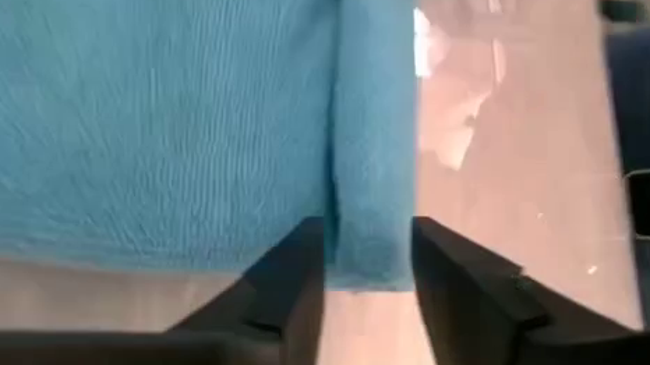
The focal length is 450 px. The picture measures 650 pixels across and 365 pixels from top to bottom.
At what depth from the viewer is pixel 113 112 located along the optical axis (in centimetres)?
10.9

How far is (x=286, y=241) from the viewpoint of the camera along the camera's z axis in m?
0.089

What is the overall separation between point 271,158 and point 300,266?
0.058 metres

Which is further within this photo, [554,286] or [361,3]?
[554,286]

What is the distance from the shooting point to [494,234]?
20.1 centimetres

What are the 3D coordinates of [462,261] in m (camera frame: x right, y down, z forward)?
(0.024, 0.014, 0.080)

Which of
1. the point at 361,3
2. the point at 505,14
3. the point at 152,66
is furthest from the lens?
the point at 505,14

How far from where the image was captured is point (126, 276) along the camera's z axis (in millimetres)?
109

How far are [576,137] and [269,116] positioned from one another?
210mm

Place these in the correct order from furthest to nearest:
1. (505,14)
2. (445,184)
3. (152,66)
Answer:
(505,14) → (445,184) → (152,66)

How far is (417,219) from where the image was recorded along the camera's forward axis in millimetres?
104

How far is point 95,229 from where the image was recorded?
0.104 m

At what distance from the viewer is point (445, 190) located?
0.183 meters

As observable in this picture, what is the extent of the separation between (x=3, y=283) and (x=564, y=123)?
26.5 cm

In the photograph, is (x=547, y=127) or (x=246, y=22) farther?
(x=547, y=127)

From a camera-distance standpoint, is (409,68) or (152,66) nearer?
(152,66)

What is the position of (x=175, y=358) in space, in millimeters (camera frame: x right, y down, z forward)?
(-12, 14, 35)

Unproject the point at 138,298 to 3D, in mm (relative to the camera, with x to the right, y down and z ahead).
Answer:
(-45, 28, 109)

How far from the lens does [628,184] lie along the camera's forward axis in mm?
295

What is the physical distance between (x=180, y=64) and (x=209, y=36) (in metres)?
0.012

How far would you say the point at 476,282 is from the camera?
72mm

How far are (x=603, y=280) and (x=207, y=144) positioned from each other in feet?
0.818

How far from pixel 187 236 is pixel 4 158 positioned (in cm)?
4.3
